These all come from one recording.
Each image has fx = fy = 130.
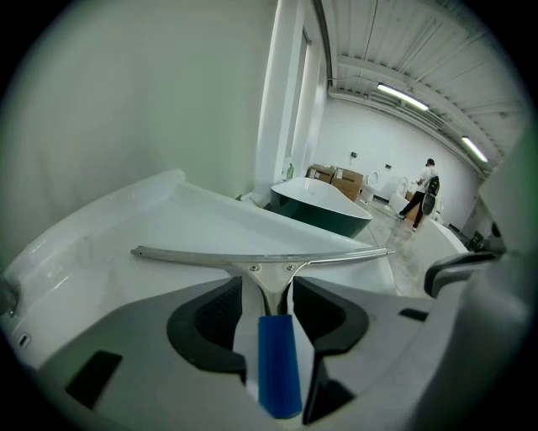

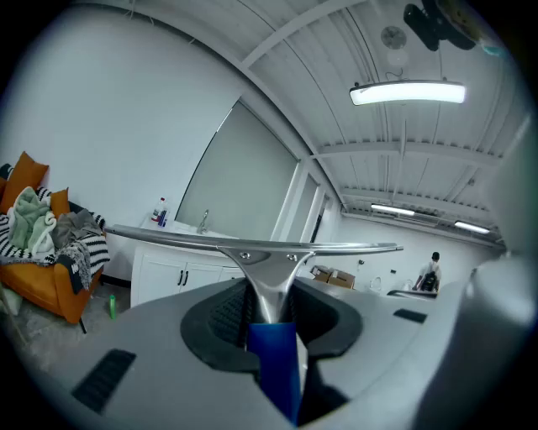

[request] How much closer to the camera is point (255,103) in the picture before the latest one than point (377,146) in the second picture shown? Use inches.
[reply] 31.5 inches
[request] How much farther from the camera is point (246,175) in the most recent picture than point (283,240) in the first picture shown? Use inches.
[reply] 60.4 inches
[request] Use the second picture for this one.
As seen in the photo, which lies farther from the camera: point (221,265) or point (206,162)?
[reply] Point (206,162)
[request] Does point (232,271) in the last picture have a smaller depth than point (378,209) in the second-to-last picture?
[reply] Yes
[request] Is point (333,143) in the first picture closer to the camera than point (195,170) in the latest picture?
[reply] No
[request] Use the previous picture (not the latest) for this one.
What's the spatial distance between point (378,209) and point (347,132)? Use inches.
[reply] 95.8 inches
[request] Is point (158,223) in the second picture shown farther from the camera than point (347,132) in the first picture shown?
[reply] No
